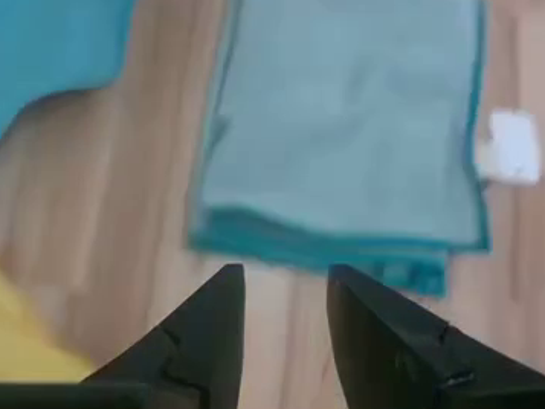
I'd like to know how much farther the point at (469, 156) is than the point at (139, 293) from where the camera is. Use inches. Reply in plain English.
The difference in camera distance, the point at (469, 156) minus the point at (139, 293), is 2.8 inches.
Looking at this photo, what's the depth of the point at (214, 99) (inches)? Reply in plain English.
The point at (214, 99) has a depth from the camera of 11.5 inches.
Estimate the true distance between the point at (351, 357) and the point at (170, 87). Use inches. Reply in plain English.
A string stretched from the point at (351, 357) to the point at (170, 87) would measure 9.1 inches.
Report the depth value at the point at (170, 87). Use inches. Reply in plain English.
The point at (170, 87) lies at roughly 11.2 inches from the camera.
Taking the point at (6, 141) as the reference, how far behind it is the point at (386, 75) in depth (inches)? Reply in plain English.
The additional distance from the camera to the point at (386, 75), beyond the point at (6, 141), is 2.9 inches.
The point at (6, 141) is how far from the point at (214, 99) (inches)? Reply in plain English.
The Euclidean distance from the point at (214, 99) to the point at (6, 141) measures 4.6 inches.
